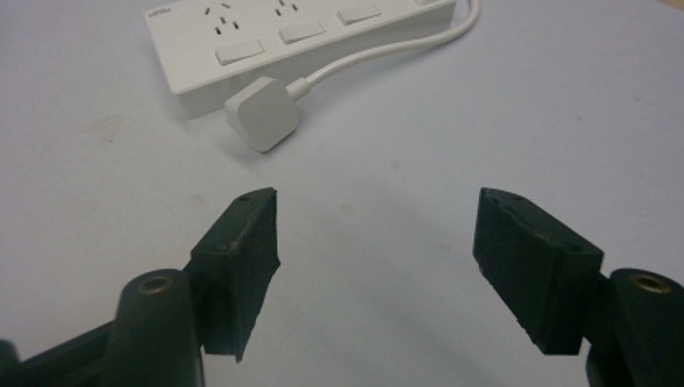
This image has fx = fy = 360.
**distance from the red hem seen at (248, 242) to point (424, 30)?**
The camera can't see the red hem from here.

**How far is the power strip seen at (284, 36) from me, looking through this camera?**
Approximately 237mm

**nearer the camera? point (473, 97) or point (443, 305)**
Point (443, 305)

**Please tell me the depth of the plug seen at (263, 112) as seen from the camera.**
Approximately 209mm

